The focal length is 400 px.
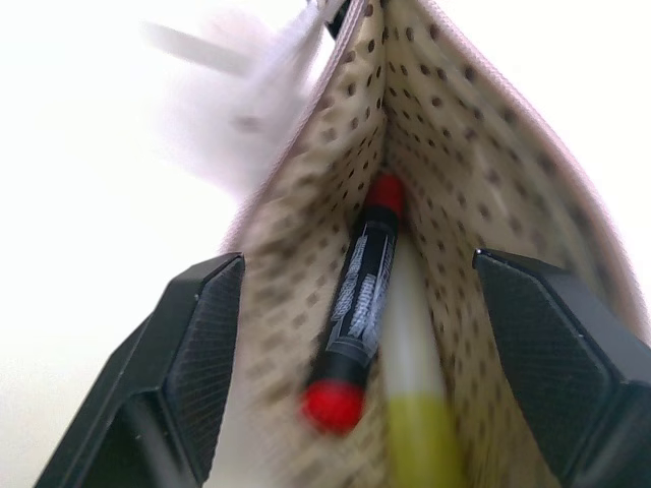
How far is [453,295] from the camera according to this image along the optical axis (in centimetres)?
14.0

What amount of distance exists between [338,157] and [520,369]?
0.269ft

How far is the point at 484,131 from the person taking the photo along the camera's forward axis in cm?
10.5

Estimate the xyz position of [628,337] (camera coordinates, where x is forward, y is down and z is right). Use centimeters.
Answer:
(6.1, 1.4, 4.7)

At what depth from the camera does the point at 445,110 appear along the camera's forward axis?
0.380 feet

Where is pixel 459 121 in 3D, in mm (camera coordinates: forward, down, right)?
(113, -35, 39)

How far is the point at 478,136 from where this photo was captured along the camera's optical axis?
4.27 inches

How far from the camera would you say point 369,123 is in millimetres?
137

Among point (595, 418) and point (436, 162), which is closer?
point (595, 418)

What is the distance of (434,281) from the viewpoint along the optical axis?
16.0cm

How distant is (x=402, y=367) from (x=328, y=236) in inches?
2.27

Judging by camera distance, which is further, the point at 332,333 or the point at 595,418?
the point at 332,333

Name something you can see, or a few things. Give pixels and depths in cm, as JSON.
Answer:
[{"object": "red marker", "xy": [358, 306], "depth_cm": 14.7}, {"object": "yellow highlighter", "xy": [416, 408], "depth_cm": 14.5}]

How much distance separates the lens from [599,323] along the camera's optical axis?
0.06m

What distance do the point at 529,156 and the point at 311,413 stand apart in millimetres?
96

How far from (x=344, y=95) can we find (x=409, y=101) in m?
0.02

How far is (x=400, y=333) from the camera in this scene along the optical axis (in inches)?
6.19
